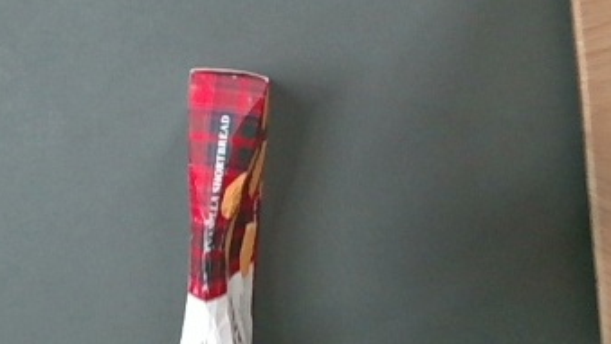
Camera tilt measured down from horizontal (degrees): 82°
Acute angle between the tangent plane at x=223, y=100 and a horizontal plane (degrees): 12°
